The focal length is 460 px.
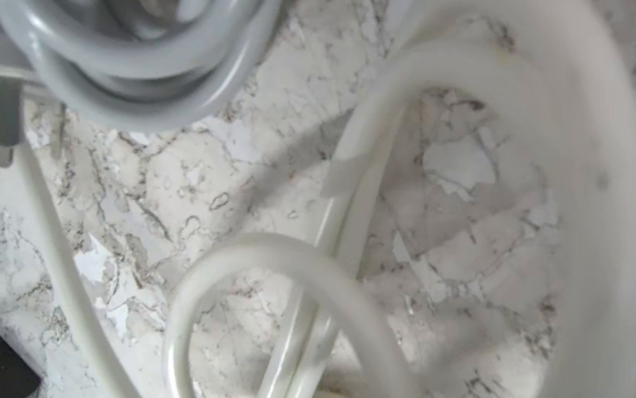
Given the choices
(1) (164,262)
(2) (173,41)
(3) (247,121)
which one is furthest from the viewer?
(1) (164,262)

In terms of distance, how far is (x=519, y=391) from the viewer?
0.356ft

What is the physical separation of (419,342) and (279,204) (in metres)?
0.051

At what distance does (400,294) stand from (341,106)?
4.7 cm

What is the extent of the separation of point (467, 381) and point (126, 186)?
117 millimetres

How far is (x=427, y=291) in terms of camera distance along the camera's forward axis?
113 mm

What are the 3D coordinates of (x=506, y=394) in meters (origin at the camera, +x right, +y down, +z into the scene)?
(0.048, 0.046, 0.111)

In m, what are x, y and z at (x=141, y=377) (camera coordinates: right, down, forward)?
(-0.064, 0.062, 0.180)

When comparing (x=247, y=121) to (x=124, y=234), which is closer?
(x=247, y=121)

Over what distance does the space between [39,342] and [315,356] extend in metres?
0.145

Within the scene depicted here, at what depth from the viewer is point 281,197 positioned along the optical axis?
127 millimetres

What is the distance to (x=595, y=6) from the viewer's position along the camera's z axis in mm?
80

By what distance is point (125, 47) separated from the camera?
0.311 ft

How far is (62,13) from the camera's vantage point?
0.092 metres

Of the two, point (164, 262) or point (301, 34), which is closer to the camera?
point (301, 34)

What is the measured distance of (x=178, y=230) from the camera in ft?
0.491

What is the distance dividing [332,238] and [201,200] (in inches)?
1.94

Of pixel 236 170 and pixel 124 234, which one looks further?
pixel 124 234

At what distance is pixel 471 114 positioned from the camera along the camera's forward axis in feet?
0.316

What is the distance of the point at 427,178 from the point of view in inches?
4.15

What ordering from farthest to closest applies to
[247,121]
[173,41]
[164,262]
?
[164,262], [247,121], [173,41]

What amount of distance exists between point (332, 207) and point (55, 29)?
0.205ft

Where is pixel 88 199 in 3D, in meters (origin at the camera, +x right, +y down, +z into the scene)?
(-0.076, 0.000, 0.166)
